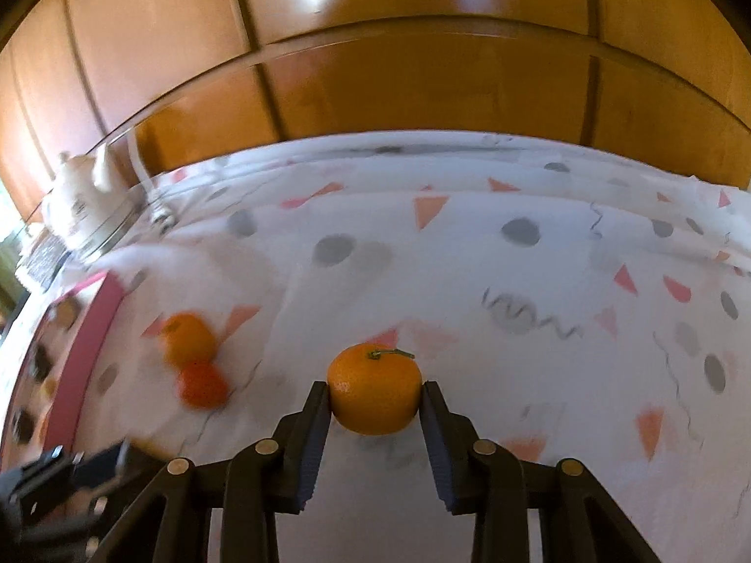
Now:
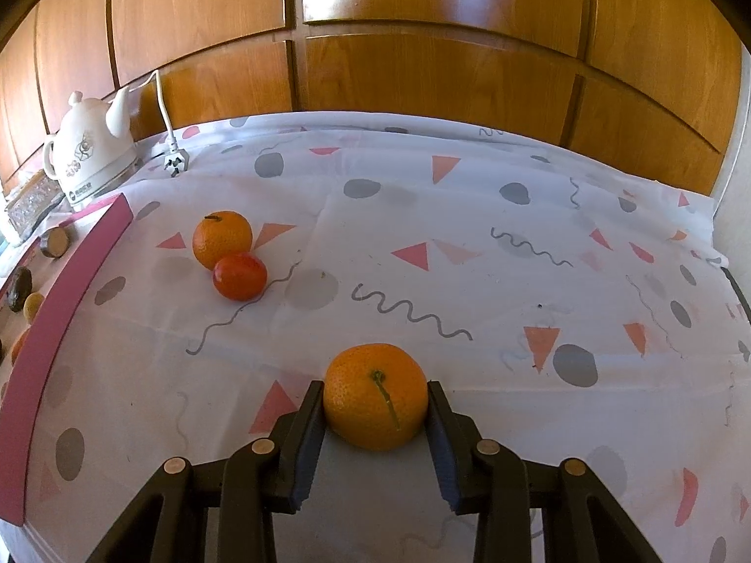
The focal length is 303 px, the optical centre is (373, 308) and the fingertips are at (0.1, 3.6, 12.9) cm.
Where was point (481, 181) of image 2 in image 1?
[478, 220]
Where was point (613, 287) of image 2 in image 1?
[633, 358]
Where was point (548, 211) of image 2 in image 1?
[561, 249]
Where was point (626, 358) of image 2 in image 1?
[627, 468]
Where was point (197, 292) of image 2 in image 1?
[172, 396]
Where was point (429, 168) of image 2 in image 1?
[411, 214]
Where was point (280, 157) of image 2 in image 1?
[250, 216]
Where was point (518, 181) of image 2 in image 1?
[525, 216]
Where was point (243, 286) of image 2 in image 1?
[206, 399]
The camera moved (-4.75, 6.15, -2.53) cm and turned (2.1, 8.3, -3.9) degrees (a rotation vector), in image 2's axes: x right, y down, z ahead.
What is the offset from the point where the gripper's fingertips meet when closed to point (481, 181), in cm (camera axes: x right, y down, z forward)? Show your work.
Match in image 1: (478, 220)
Lens distortion: too large to triangulate
Depth by eye ~ 24.1 cm
Right of the camera ~ 9.6 cm
Down from the camera ~ -11.3 cm
Offset = (right, down, depth) - fingertips = (9.6, -11.3, 24.1) - (0.1, 3.6, 12.9) = (9.5, -14.9, 11.2) cm
Between the fingers? no
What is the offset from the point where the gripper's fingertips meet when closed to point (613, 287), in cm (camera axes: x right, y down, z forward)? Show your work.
Match in image 1: (633, 358)
Lens distortion: too large to triangulate
Depth by eye ~ 17.6 cm
Right of the camera ~ 18.2 cm
Down from the camera ~ -1.5 cm
Offset = (right, down, depth) - fingertips = (18.2, -1.5, 17.6) - (0.1, 3.6, 12.9) = (18.1, -5.1, 4.7) cm
Between the fingers? no
